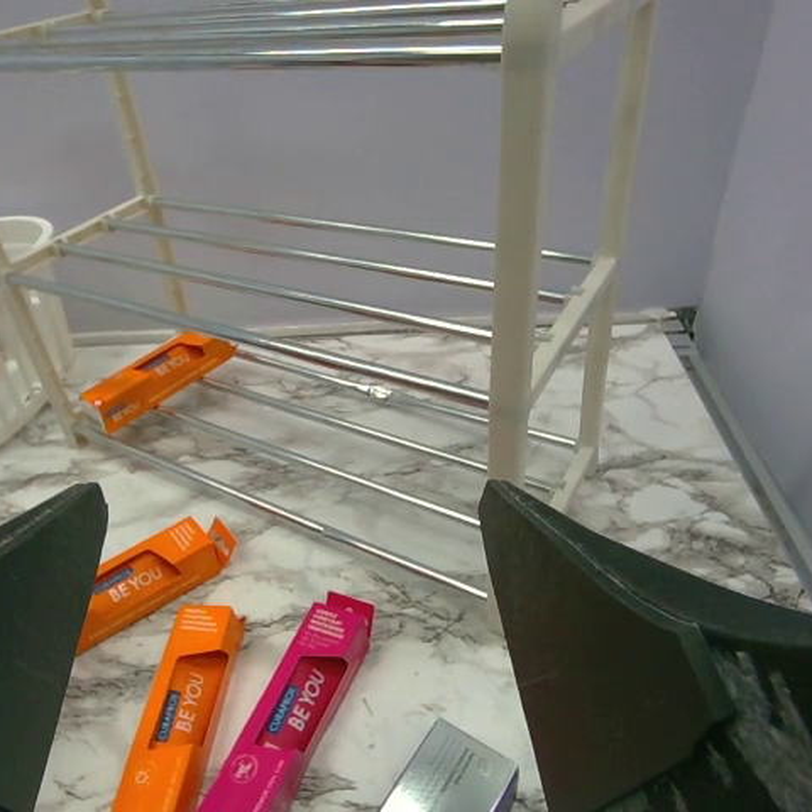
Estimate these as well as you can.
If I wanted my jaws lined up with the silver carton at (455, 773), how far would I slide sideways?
Right: 7.8cm.
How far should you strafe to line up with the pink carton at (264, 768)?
Left: 2.2cm.
